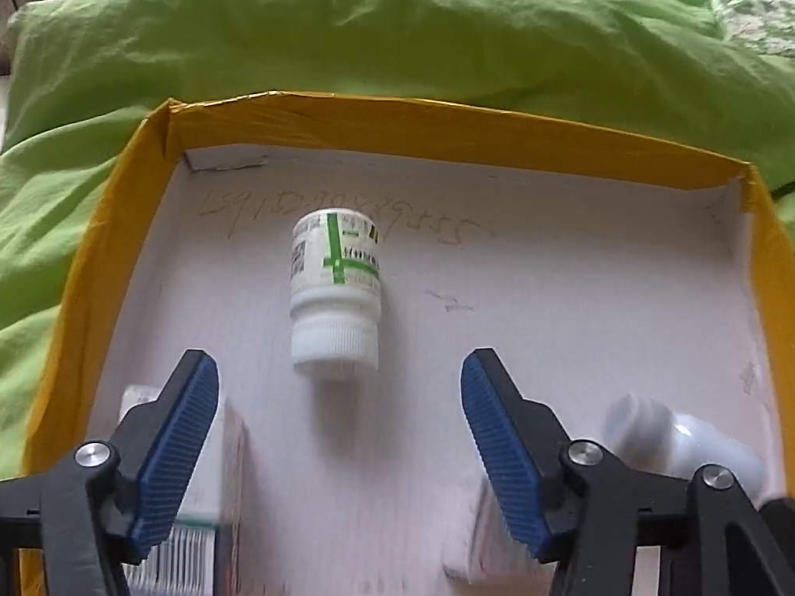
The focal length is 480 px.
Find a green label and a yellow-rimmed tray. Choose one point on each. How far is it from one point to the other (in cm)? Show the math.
Green label: pixel (335, 268), depth ≈ 16.4 cm
Yellow-rimmed tray: pixel (441, 123), depth ≈ 20.5 cm
Gap in the image plane ≈ 7.6 cm
Depth gap = 20.5 − 16.4 = 4.1 cm
Total distance = √(gap in the image plane² + depth gap²) = √(7.6² + 4.1²) = 8.6 cm
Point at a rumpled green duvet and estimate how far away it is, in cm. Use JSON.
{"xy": [402, 33], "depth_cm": 24.6}
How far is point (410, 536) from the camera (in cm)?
14.2
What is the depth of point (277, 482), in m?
0.152
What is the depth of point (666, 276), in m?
0.197
